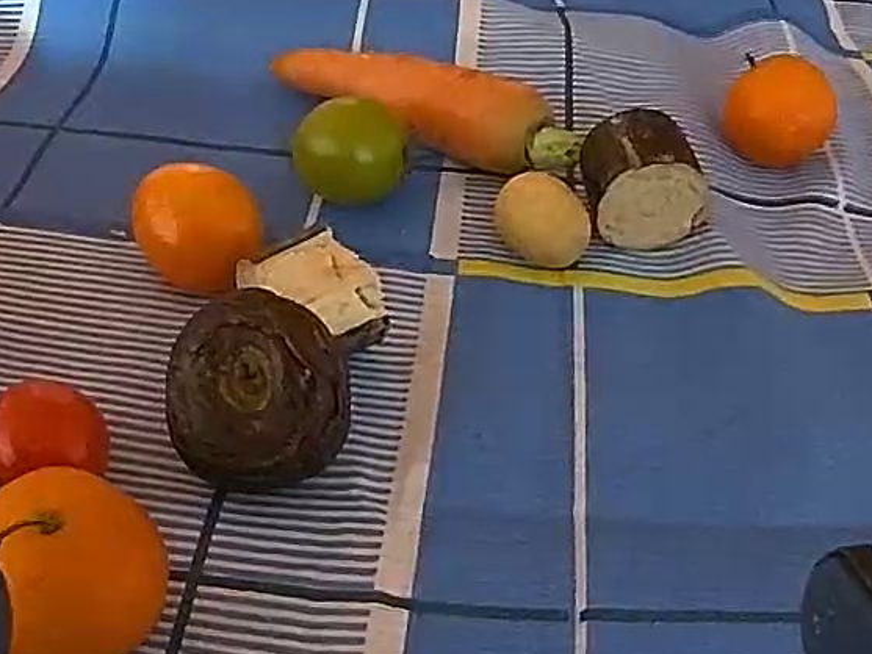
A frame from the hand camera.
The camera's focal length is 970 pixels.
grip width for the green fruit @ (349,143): 3 centimeters
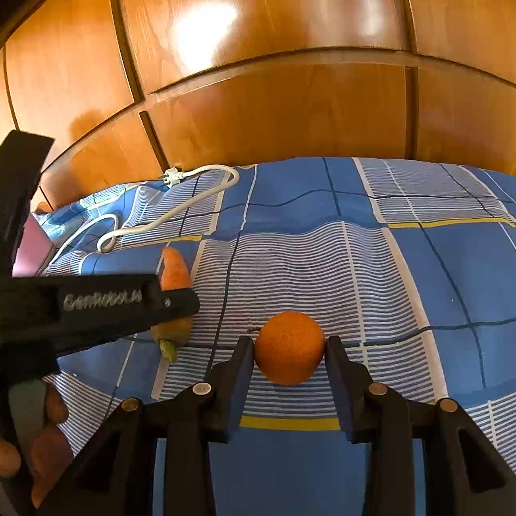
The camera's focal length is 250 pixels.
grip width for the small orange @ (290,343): 3 centimeters
